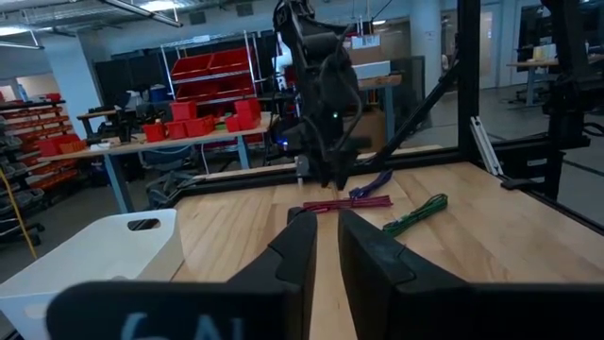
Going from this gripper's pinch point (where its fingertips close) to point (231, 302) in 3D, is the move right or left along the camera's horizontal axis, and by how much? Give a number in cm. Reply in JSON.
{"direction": "left", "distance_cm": 1.8}

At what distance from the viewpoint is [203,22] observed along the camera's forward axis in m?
4.558

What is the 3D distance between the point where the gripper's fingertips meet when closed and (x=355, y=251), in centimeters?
2.5

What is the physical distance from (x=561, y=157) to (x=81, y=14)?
18.940ft

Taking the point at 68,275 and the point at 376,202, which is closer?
the point at 68,275

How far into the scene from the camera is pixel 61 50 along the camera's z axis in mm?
4598

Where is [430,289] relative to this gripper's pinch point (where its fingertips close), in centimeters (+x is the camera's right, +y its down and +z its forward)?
(1.4, 0.3, -5.3)

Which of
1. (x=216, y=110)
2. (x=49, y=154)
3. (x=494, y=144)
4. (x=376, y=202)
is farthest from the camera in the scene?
(x=216, y=110)

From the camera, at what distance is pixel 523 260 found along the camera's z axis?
38.3 centimetres

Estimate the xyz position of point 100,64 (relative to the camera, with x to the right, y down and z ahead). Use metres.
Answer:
(-2.988, -1.591, 4.433)

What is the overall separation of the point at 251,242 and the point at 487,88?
530.8 cm

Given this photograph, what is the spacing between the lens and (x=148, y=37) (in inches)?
181.52

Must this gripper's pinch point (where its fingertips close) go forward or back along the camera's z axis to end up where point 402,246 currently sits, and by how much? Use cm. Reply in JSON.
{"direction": "back", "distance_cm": 3.4}

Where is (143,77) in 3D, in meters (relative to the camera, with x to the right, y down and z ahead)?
(-2.318, -1.377, 4.384)

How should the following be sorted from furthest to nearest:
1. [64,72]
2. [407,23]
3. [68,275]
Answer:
1. [64,72]
2. [407,23]
3. [68,275]

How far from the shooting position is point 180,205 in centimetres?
74.9

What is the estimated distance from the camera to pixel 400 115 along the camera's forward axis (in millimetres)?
2684

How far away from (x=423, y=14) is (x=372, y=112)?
271.8 cm

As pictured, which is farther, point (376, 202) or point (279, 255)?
point (376, 202)

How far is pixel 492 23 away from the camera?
452.0 cm

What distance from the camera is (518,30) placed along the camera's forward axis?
447.2 cm

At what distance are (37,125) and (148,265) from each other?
14.786 feet

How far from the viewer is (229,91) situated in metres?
3.560

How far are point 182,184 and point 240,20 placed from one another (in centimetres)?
439.2

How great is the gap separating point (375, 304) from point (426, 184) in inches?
25.06

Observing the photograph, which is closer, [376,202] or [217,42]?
[376,202]

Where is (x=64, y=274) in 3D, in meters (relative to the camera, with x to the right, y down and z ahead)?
(-0.325, 0.137, 0.410)
